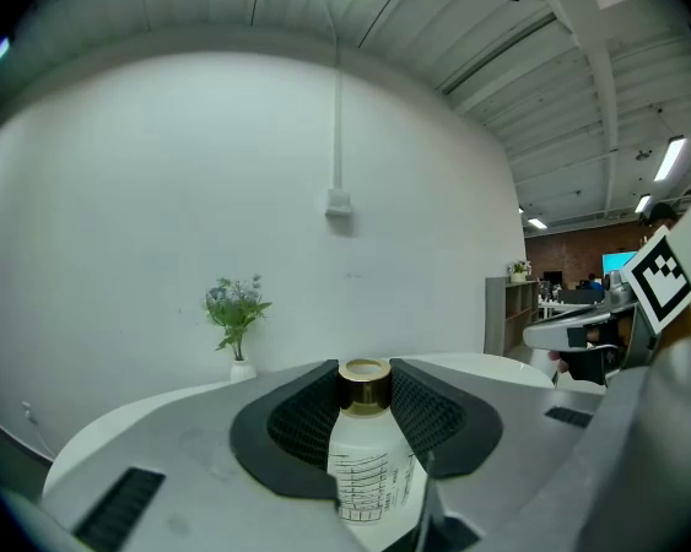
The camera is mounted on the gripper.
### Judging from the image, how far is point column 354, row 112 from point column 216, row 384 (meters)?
1.176 m.

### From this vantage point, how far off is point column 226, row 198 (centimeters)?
50.6 cm.

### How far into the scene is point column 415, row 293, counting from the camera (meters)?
0.759 m.

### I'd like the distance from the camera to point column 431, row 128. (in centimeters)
86.6 cm.

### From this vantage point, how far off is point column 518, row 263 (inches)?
40.1 in.

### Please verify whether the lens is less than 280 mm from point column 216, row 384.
No.

